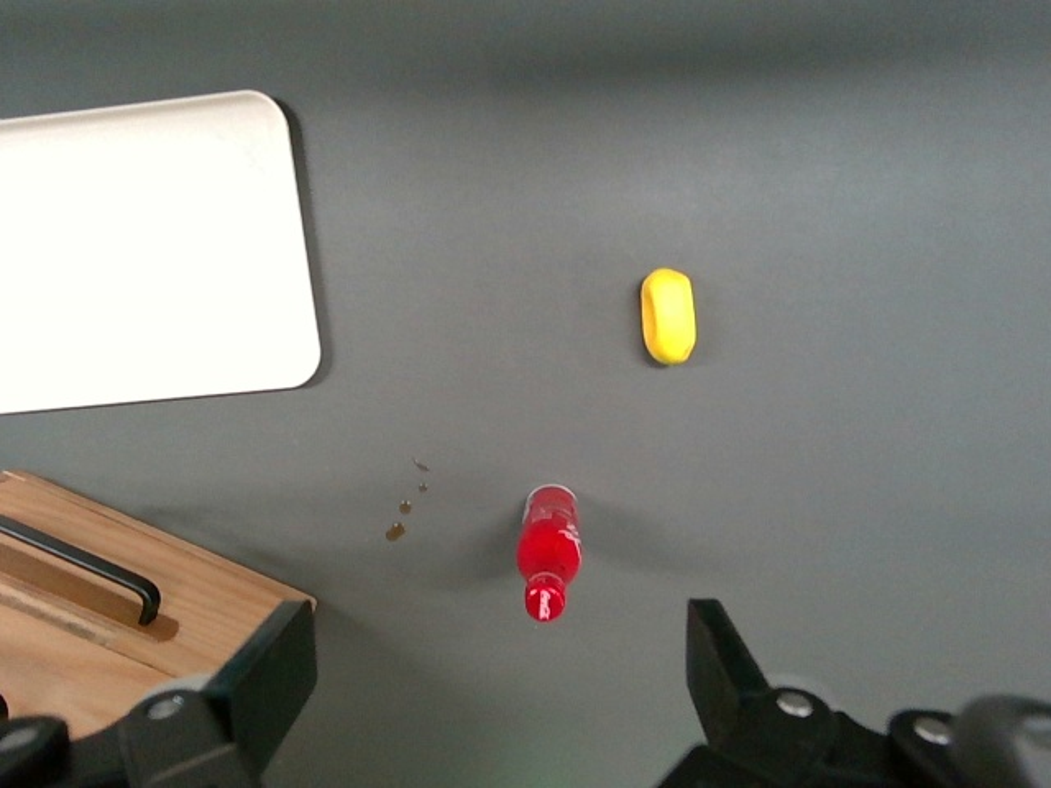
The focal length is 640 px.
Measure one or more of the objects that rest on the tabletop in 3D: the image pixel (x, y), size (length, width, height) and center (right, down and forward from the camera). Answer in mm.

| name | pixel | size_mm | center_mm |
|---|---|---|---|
| red bottle | [549, 549] | [46, 44, 186] | [21, 114, 515] |
| yellow soap bar | [669, 320] | [78, 43, 46] | [123, -67, 550] |

